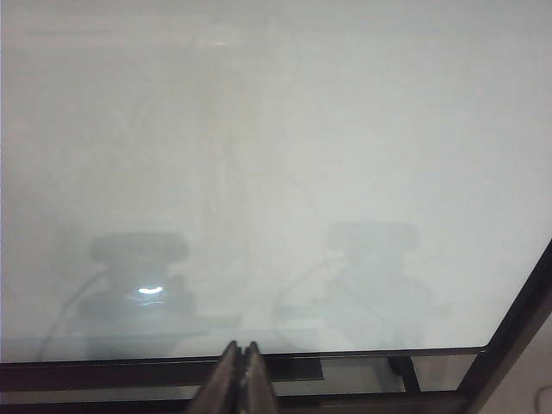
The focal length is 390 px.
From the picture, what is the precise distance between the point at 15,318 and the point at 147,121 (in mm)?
280

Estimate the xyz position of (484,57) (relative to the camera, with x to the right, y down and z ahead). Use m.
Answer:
(0.140, -0.102, 0.271)

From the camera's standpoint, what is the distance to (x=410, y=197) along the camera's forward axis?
34.2 centimetres

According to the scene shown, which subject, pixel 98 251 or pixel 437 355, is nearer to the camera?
pixel 98 251

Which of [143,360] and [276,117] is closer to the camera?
[276,117]

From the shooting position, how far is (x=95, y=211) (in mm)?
332

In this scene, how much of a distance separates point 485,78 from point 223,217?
22.9 centimetres

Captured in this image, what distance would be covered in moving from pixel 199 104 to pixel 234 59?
1.61 inches

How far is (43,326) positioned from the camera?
0.418 m

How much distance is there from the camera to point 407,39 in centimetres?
26.1

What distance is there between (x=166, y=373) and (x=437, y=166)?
37.4 cm

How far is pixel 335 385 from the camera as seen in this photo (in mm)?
519

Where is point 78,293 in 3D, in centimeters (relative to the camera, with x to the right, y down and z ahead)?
(-20.1, 8.7, 39.1)

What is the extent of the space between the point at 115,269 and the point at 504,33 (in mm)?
370

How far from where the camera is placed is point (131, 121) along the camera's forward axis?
28.5cm

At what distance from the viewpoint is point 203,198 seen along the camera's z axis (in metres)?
0.330

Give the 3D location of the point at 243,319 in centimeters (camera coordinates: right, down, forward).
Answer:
(-4.1, 12.5, 43.2)

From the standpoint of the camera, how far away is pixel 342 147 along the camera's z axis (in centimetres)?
30.8

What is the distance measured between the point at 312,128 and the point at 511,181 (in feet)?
0.598

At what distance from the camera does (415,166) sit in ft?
1.059

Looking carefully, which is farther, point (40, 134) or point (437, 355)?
point (437, 355)
